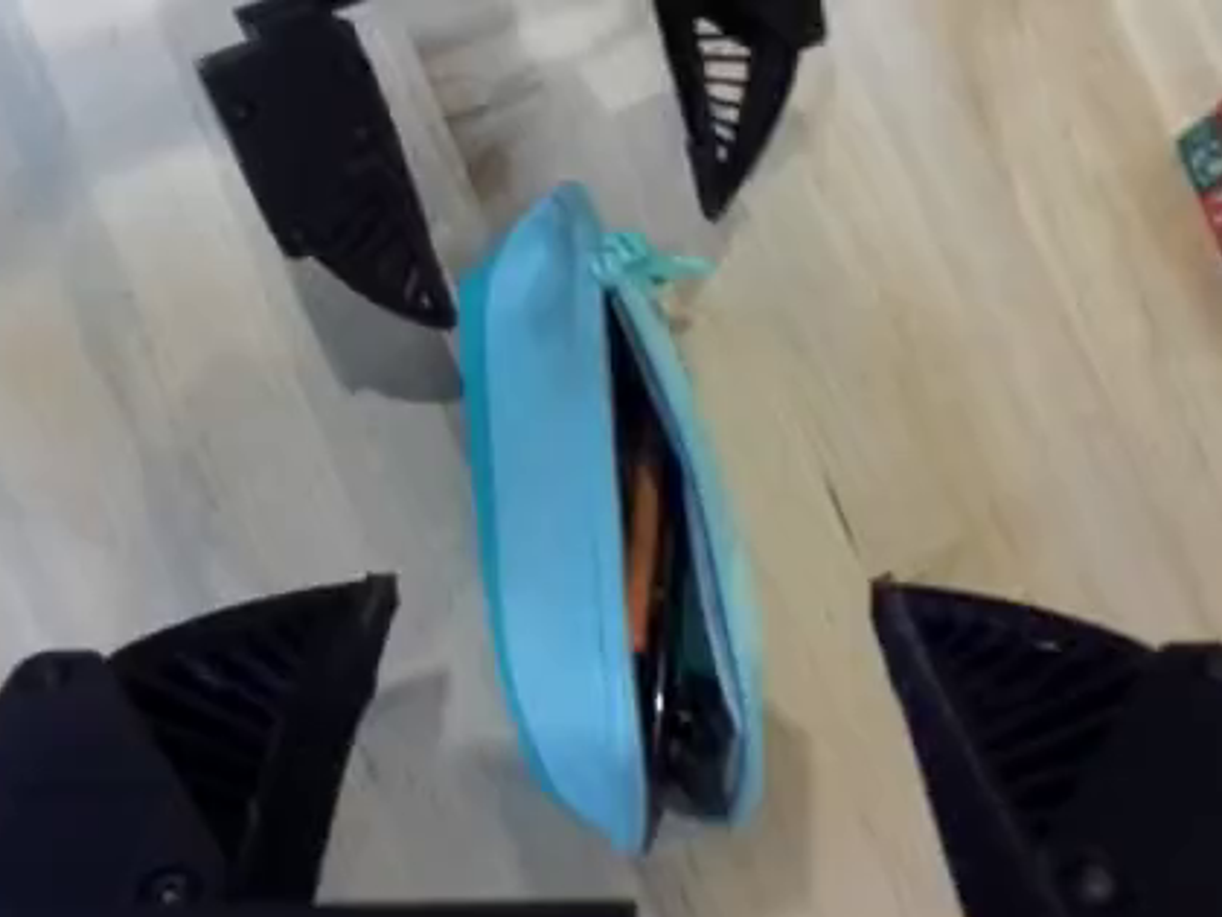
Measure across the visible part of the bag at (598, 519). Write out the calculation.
Real span: about 22.2 cm
Edges: (522, 216), (671, 809)
Span in the image = sqrt((671 - 522)^2 + (809 - 216)^2) = 611 px
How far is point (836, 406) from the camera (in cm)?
44.9
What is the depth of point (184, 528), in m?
0.394
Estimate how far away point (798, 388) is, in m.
0.447
